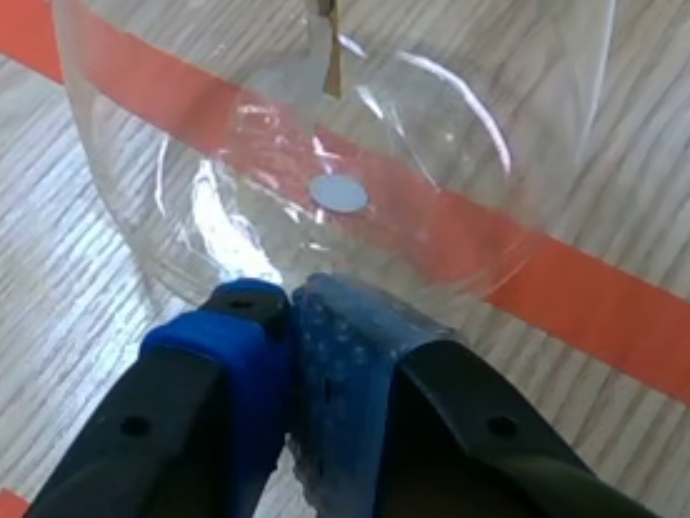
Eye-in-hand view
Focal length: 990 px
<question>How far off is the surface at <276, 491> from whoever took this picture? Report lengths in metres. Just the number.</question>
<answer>0.174</answer>
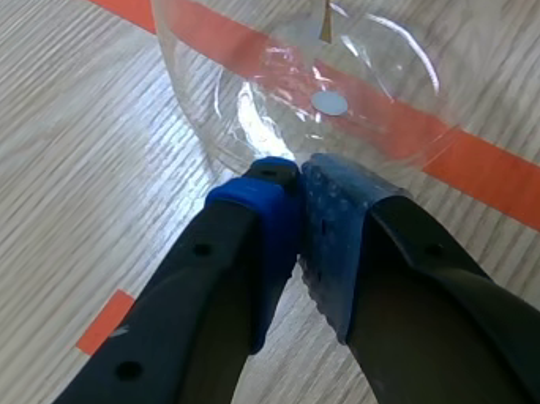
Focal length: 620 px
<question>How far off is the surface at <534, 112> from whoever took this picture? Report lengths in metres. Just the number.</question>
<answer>0.195</answer>
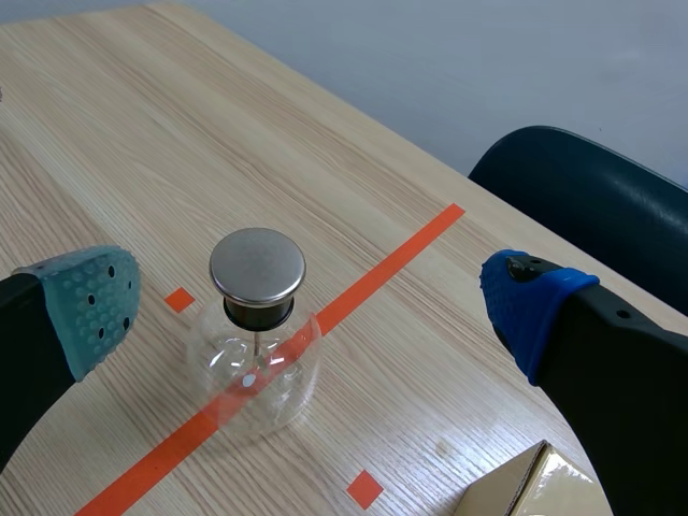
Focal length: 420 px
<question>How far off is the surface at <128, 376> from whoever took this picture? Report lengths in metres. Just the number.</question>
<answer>0.319</answer>
